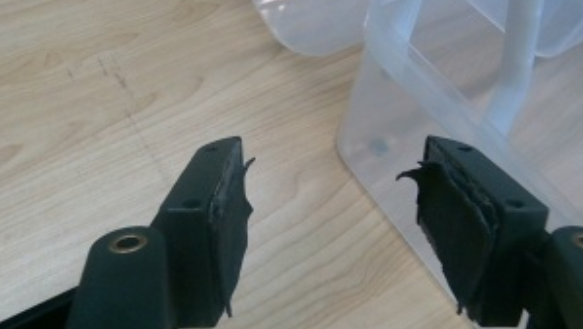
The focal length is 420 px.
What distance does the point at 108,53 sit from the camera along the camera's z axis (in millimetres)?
294

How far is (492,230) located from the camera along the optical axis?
7.8 centimetres

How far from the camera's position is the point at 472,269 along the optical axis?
0.273 ft

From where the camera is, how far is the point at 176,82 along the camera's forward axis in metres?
0.287

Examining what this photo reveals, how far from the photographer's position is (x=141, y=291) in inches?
2.45

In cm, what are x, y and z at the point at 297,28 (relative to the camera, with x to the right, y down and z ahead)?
(0.5, -10.2, 32.1)

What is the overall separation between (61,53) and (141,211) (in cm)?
13.5

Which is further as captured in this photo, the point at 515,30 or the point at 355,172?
the point at 355,172

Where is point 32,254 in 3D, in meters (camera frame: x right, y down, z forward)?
(-0.133, 0.046, 0.217)

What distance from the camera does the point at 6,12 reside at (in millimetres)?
304

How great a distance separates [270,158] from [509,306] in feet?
0.629

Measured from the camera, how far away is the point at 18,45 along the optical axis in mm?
289

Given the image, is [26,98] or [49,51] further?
[49,51]

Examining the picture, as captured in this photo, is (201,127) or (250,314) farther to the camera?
(201,127)

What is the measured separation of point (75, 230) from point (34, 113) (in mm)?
86

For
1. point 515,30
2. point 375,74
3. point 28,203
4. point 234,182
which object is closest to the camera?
point 234,182

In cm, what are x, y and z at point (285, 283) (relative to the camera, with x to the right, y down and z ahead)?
(-0.3, 6.3, 22.2)

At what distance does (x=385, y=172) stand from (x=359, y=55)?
0.104 metres

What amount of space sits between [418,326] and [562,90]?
229mm

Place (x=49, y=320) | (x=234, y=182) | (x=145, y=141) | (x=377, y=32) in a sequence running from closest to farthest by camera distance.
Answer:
(x=49, y=320) → (x=234, y=182) → (x=377, y=32) → (x=145, y=141)

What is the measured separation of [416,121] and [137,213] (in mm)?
156

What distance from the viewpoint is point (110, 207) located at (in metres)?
0.235

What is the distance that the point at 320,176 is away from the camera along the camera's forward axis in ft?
0.852
